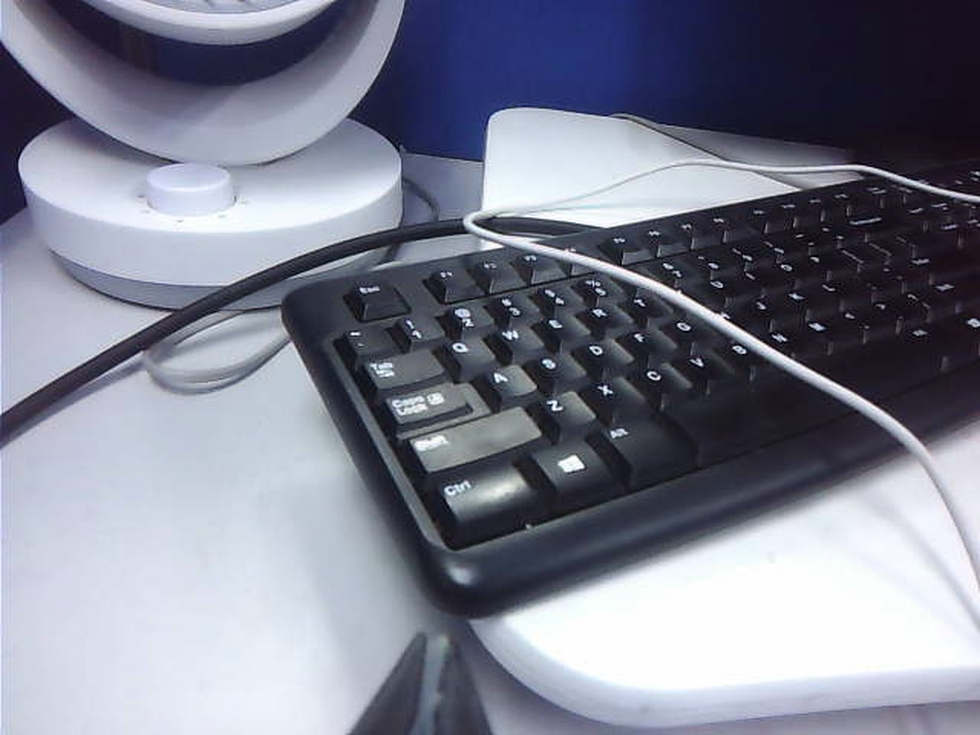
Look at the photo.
Operator: If I'm looking through this camera, how far away is the keyboard at pixel column 548, row 427?
Robot: 20.2 cm
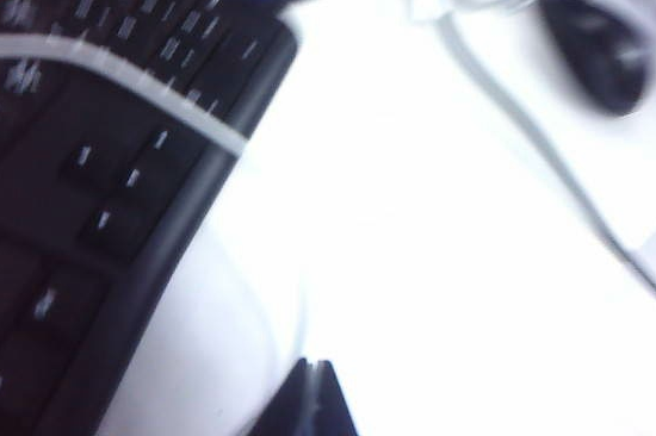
Operator: If I'm looking through this camera, how far away is the keyboard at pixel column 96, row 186?
Robot: 19.9 cm
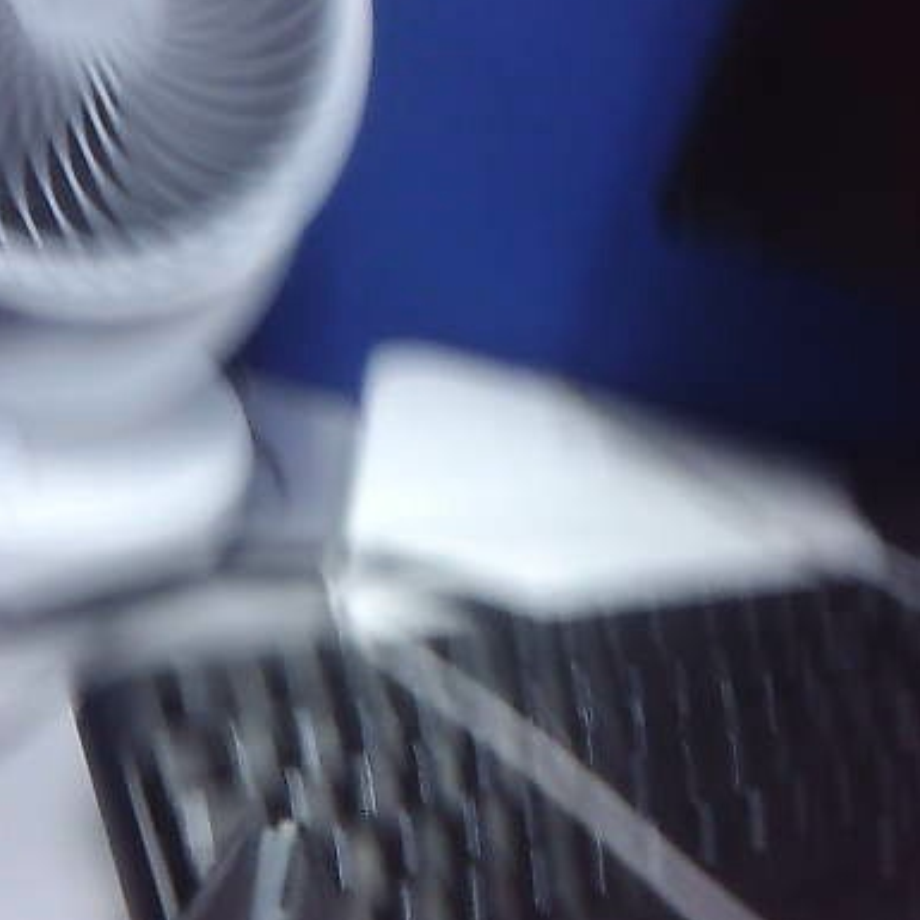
Operator: If I'm looking through this camera, how far away is the keyboard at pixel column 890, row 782?
Robot: 34.0 cm
